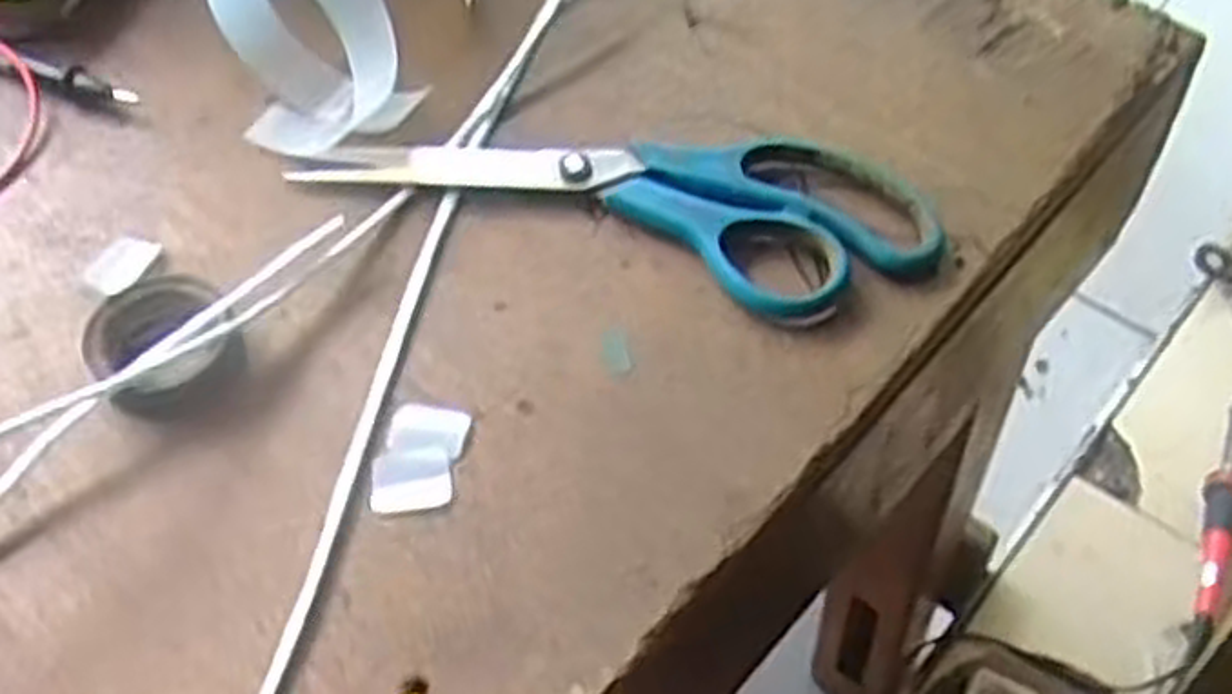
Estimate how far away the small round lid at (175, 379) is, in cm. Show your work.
Opposite edges: (84, 363), (219, 292)
Real span across the view ≈ 5.0 cm
Span in the image = √((219 − 84)² + (363 − 292)²) = 153 px
Focal length ≈ 1270 px
Depth = focal length × real span / span in the image = 1270 × 5.0 / 153 = 41.5 cm
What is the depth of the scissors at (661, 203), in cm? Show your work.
Opposite edges: (286, 173), (946, 250)
Real span across the view ≈ 23.9 cm
Span in the image = √((946 − 286)² + (250 − 173)²) = 664 px
Depth = focal length × real span / span in the image = 1270 × 23.9 / 664 = 45.7 cm
